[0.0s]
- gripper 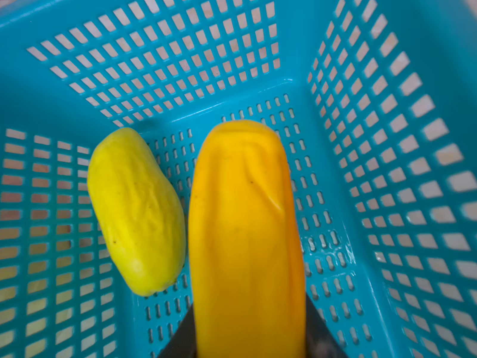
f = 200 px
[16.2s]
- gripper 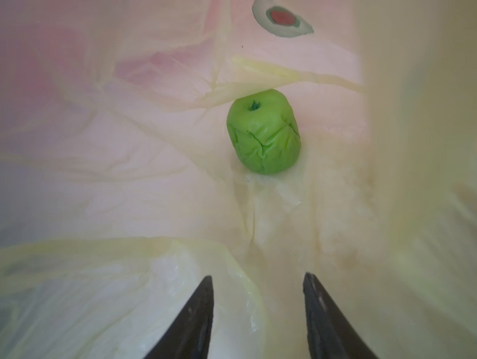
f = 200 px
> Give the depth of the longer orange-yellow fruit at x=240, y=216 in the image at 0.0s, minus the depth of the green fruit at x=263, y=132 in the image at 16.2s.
-0.12 metres
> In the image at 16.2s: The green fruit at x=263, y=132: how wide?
approximately 0.07 metres
